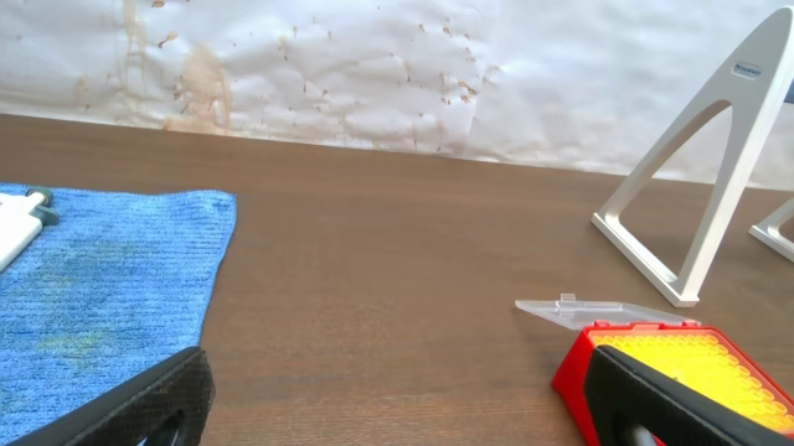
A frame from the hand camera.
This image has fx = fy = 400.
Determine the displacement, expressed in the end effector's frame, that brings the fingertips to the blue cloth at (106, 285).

Left by 0.232 m, then down by 0.107 m, then forward by 0.172 m

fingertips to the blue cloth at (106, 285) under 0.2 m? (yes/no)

No

